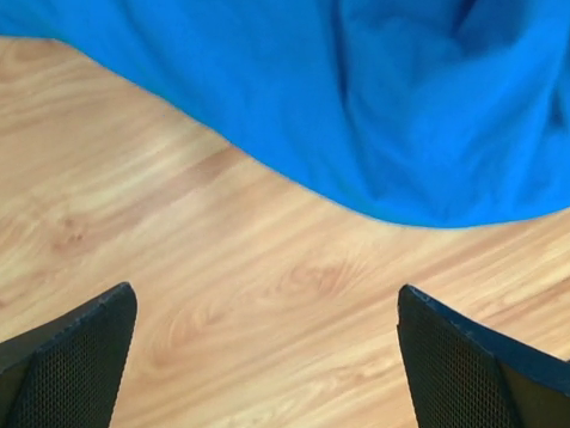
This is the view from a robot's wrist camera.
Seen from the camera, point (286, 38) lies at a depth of 27.0 centimetres.
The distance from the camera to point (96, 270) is 30.5 centimetres.
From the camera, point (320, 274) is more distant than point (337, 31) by 5.5 centimetres.
